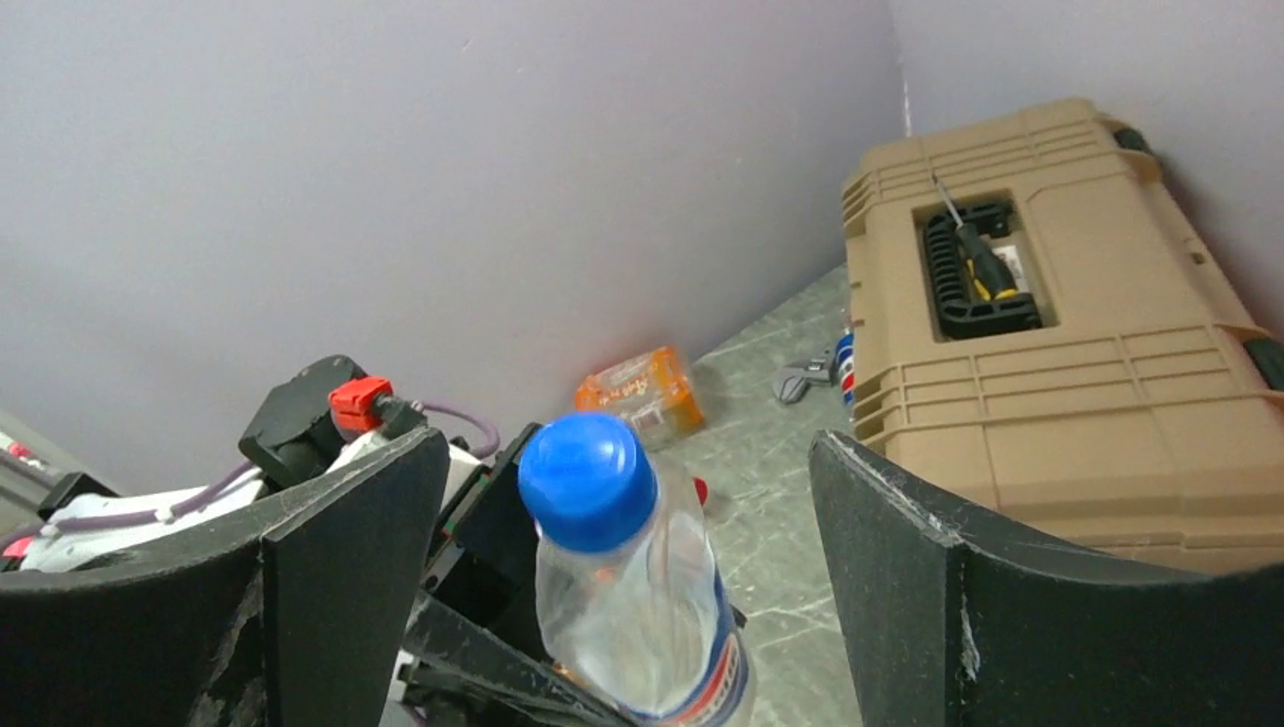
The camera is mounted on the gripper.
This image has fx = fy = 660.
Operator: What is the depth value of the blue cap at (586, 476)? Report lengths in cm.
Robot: 14.6 cm
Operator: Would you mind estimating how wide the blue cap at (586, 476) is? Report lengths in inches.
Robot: 1.1 in
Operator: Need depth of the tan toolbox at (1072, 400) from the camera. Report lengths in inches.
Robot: 15.4 in
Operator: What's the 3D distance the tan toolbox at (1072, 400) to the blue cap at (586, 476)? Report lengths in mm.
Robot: 363 mm
